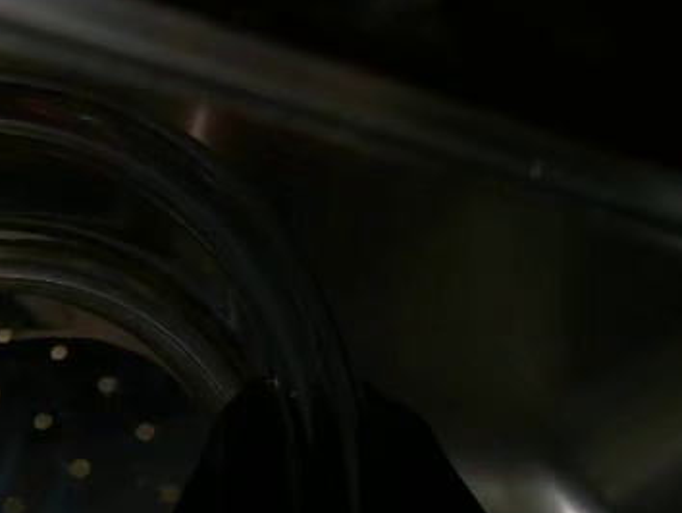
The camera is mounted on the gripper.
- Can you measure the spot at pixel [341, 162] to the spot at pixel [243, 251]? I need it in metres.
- 0.177 metres
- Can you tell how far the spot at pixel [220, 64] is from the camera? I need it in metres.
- 0.272 metres
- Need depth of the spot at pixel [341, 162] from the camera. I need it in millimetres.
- 287 millimetres
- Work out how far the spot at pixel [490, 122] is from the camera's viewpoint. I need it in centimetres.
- 30.3 centimetres
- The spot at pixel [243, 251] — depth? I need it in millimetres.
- 114 millimetres
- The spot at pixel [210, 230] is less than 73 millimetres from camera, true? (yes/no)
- No
